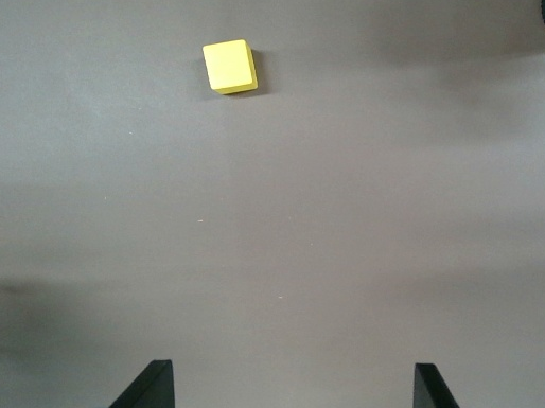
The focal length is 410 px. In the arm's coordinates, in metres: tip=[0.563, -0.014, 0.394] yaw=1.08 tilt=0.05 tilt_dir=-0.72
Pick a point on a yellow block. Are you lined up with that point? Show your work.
Yellow block: at (229, 60)
Where the gripper would land: (317, 221)
Offset right in the picture ≈ -0.095 m
Offset up in the picture ≈ 0.193 m
Picture right, in the arm's axes = (cos(yaw), sin(yaw)) = (cos(1.08), sin(1.08)) = (0.471, 0.882)
Picture up, in the arm's axes = (-sin(yaw), cos(yaw)) = (-0.882, 0.471)
Move = offset right × picture right + offset up × picture up = -0.095 × (0.471, 0.882) + 0.193 × (-0.882, 0.471) = (-0.215, 0.007) m
Goal = tip + move = (0.563, -0.014) + (-0.215, 0.007) = (0.348, -0.007) m
Distance to move = √((-0.215)² + 0.007²) = 0.215 m
Lined up (within 0.02 m)? 0.215 ≥ 0.02, so no
